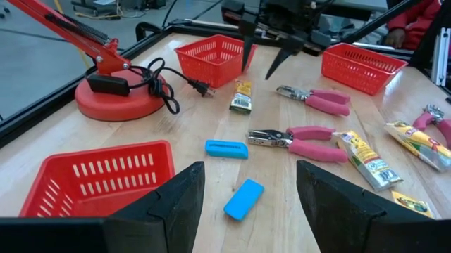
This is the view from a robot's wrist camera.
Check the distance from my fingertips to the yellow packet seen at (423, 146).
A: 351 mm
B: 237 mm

A

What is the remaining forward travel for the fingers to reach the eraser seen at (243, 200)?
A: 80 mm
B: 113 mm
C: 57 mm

B

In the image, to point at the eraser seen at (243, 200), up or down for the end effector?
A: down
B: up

A

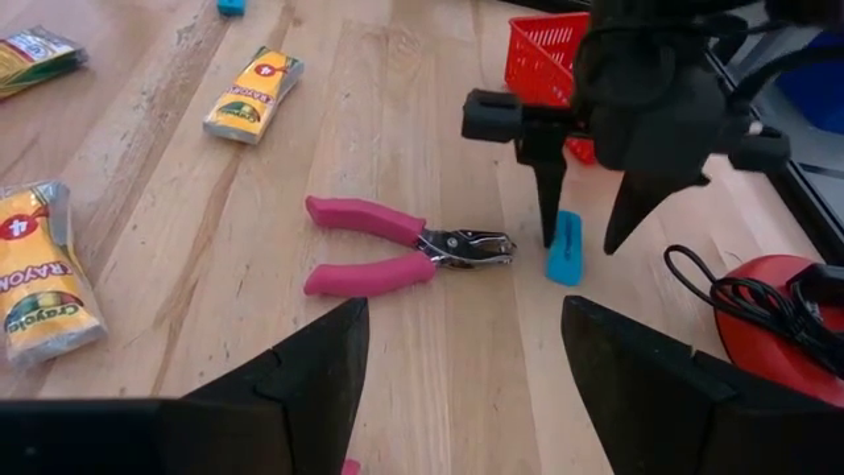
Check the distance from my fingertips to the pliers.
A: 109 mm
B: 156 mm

B

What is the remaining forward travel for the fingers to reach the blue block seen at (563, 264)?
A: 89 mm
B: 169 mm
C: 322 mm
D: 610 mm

B

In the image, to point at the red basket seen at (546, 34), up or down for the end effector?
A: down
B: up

B

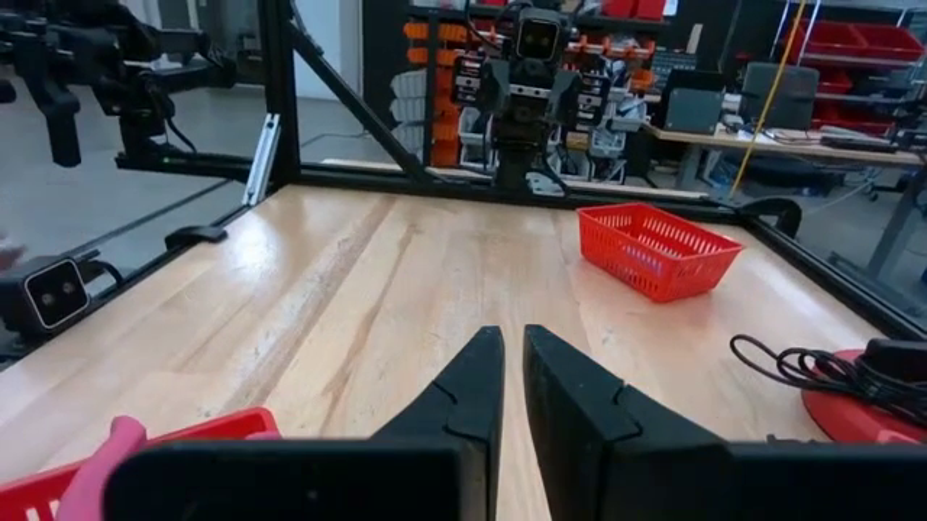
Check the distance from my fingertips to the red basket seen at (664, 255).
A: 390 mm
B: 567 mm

A

